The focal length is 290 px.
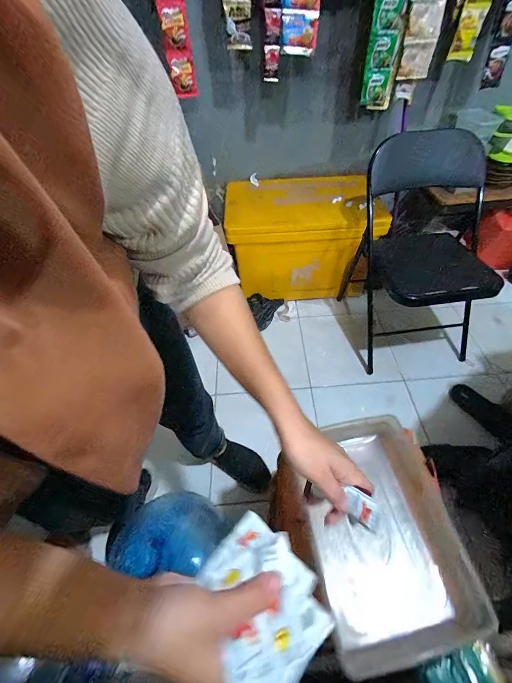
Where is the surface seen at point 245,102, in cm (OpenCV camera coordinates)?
(-4.0, -105.6, 123.5)

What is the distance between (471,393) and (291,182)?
125.2 centimetres

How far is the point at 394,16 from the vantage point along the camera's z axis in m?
0.910

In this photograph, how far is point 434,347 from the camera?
1329mm

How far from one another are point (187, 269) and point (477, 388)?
4.279 ft

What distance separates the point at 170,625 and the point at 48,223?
262mm

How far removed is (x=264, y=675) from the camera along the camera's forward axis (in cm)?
20.4

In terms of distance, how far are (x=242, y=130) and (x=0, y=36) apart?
5.197ft

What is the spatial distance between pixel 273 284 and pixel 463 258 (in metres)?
0.841

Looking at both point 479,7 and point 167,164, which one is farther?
point 479,7

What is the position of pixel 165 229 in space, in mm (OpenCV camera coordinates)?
(-70, -88, 230)

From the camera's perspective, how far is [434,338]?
1355mm

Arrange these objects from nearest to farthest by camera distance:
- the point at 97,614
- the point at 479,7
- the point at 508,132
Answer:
the point at 97,614 < the point at 479,7 < the point at 508,132

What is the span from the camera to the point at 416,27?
917mm

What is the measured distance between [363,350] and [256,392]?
112.5 cm

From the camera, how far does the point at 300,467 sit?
30.7cm

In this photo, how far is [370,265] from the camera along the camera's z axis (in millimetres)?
1321

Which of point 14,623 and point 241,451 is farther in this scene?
point 241,451

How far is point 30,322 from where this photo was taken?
0.190 m

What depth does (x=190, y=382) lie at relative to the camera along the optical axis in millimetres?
766

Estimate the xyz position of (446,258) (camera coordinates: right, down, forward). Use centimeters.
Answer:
(81.8, -35.8, 119.3)

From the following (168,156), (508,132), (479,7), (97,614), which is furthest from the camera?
(508,132)

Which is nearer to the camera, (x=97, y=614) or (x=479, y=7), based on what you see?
(x=97, y=614)
